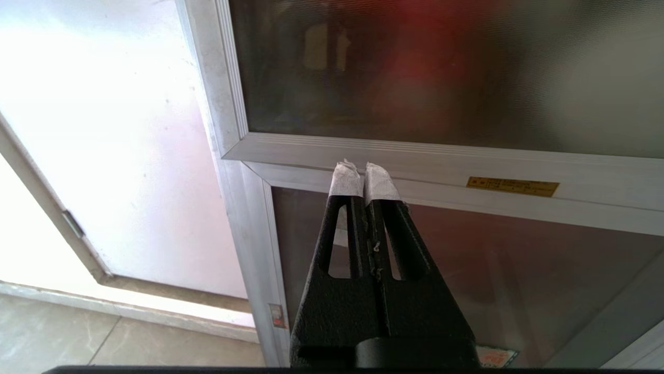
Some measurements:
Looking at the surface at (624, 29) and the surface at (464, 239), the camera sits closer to the surface at (624, 29).
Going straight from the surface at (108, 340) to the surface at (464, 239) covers 125.0 centimeters.
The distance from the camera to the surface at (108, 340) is 113.8 centimeters.
